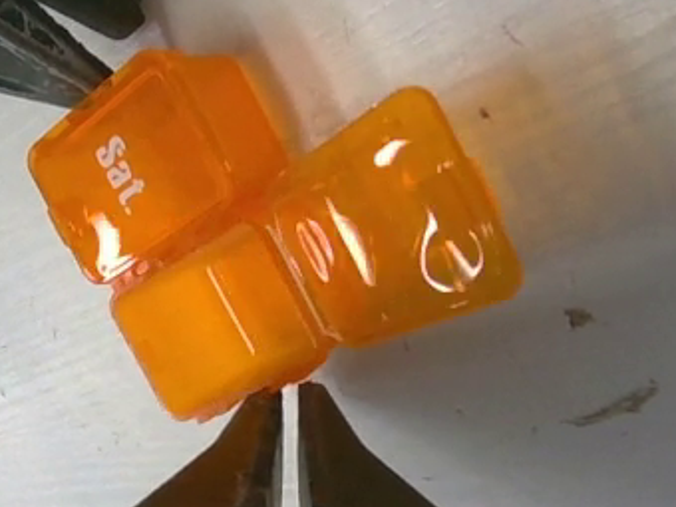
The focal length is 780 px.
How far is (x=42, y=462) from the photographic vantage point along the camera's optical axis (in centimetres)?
21.5

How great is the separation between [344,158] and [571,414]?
0.198 feet

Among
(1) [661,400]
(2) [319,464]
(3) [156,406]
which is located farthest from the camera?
(3) [156,406]

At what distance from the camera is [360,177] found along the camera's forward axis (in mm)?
106

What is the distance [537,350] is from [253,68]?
0.070 metres

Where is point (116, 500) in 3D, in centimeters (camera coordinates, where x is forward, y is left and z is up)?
(20.3, 6.0, -6.7)

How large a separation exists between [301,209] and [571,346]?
5.0 centimetres

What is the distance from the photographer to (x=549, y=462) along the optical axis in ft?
0.444

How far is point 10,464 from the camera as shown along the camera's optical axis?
0.732ft

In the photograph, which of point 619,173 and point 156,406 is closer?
point 619,173

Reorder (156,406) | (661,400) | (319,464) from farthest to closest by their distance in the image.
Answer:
(156,406) > (661,400) > (319,464)

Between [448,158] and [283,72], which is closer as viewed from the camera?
[448,158]

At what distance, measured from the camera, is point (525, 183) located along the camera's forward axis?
0.402 feet

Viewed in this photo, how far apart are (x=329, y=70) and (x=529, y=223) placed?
4.2cm

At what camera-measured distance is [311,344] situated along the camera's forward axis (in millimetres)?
125

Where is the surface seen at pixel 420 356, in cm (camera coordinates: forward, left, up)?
(14.2, -1.5, -1.9)

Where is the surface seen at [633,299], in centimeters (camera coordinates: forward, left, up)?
(12.0, -4.5, -0.7)

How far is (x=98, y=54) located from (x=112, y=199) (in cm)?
4.1

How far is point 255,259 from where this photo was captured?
12.4 cm

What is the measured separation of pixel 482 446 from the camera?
141 mm

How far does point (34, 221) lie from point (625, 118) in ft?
0.439

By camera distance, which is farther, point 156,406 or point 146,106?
point 156,406

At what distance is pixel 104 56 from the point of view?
15.6cm
